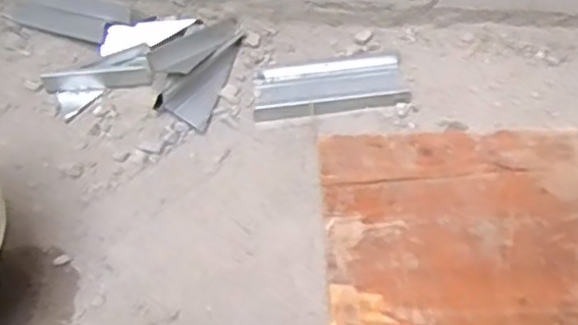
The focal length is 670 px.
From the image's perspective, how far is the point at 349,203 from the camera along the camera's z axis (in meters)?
0.828

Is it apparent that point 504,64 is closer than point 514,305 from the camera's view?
No

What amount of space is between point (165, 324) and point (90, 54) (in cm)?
43.4

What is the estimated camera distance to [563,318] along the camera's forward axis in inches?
28.51

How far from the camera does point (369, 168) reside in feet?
2.796

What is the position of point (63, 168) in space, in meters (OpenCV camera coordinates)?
(-0.290, 0.005, 0.889)

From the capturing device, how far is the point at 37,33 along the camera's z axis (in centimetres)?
103.5

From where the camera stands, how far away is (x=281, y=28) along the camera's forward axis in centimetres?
101.5

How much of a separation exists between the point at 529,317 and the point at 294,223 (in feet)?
0.944

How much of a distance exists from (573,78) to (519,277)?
0.352 m

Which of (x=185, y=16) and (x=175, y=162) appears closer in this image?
(x=175, y=162)

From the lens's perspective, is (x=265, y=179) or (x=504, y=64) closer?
(x=265, y=179)

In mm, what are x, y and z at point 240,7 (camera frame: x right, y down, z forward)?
(-74, -239, 1012)

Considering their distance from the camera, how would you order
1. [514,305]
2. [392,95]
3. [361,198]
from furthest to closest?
[392,95]
[361,198]
[514,305]

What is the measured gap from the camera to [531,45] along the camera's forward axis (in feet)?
3.175

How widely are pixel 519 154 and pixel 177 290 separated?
1.491ft

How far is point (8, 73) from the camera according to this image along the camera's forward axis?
0.991 m

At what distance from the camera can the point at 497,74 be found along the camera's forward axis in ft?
3.130

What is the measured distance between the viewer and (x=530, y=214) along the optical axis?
2.617 feet

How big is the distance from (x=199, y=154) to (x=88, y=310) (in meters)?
0.232

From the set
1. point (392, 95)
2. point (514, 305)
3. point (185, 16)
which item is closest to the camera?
point (514, 305)

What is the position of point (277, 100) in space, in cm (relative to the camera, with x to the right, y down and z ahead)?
(-1.4, -8.8, 93.4)
